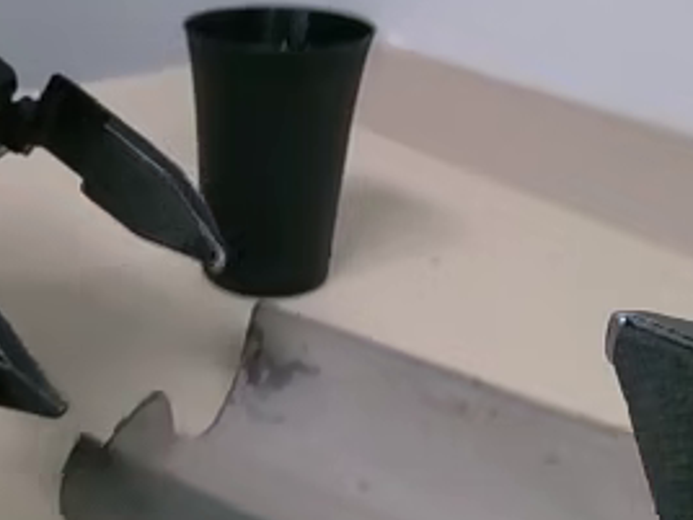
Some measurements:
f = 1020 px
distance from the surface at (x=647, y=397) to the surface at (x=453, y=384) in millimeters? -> The direct distance between the surface at (x=647, y=397) and the surface at (x=453, y=384) works out to 282 mm.
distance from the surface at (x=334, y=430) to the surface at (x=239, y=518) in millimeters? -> The direct distance between the surface at (x=334, y=430) and the surface at (x=239, y=518) works out to 81 mm.
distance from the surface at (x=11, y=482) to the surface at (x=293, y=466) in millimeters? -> The direct distance between the surface at (x=11, y=482) and the surface at (x=293, y=466) works out to 95 mm.
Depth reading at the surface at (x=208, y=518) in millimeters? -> The distance from the camera to the surface at (x=208, y=518) is 294 mm.
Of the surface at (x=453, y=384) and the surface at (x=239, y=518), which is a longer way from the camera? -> Of the surface at (x=453, y=384) and the surface at (x=239, y=518), the more distant from the viewpoint is the surface at (x=453, y=384).
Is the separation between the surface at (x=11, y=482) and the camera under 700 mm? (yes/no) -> Yes.
